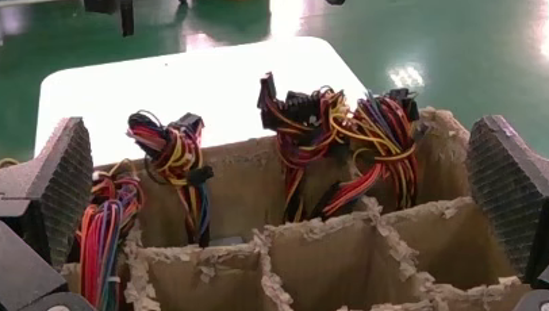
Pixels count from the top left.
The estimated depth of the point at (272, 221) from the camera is 54.4 cm.
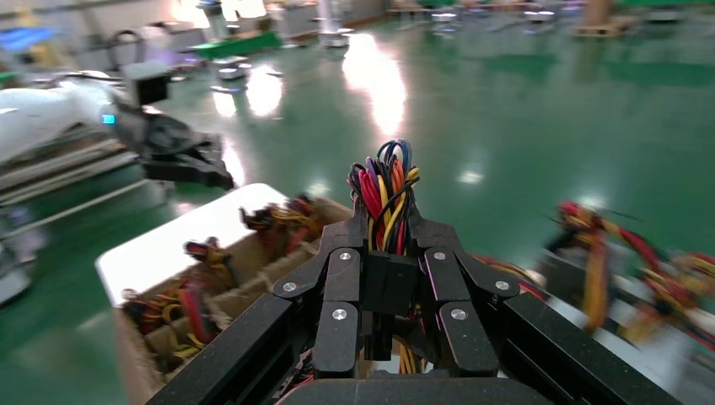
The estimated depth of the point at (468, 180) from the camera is 275.2 cm.
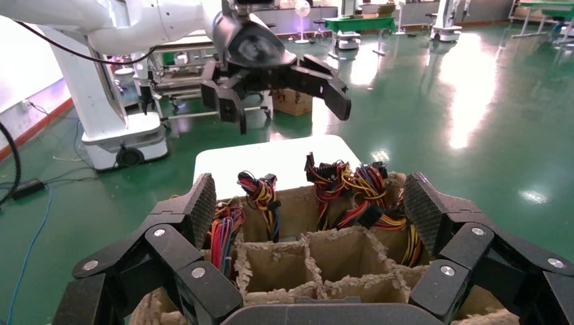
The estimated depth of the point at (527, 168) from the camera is 240.4 cm.
